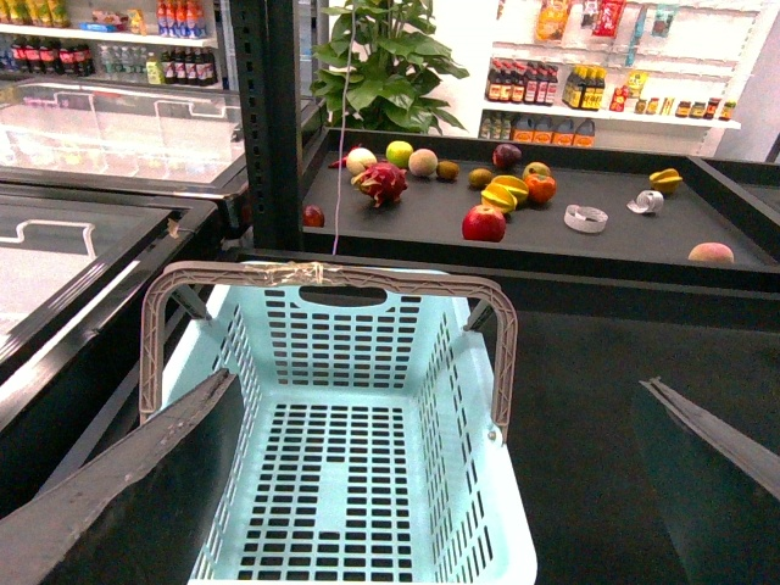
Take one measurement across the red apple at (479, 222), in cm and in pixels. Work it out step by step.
Actual span ≈ 9.1 cm
Edges: (463, 221), (505, 224)
Span in pixels = √((505 - 463)² + (224 - 221)²) = 42 px
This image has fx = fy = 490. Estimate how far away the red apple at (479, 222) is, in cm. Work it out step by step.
Depth = focal length · actual span / span in pixels = 490 · 9.1 / 42 = 106.2 cm
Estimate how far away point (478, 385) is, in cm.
43.9
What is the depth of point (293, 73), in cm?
75.5
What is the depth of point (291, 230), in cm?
90.7
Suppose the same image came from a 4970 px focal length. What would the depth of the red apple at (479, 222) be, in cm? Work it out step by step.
Depth = focal length · actual span / span in pixels = 4970 · 9.1 / 42 = 1076.8 cm
